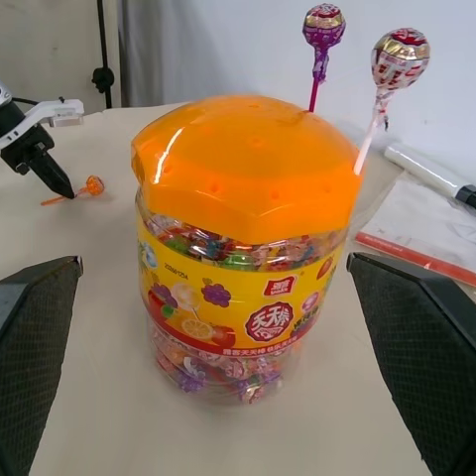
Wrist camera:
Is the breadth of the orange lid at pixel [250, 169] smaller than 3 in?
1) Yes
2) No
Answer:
2
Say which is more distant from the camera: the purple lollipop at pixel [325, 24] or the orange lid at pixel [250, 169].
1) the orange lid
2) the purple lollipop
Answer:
2
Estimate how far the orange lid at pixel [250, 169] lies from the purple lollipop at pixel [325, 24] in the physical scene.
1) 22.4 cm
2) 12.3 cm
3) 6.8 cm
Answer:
2
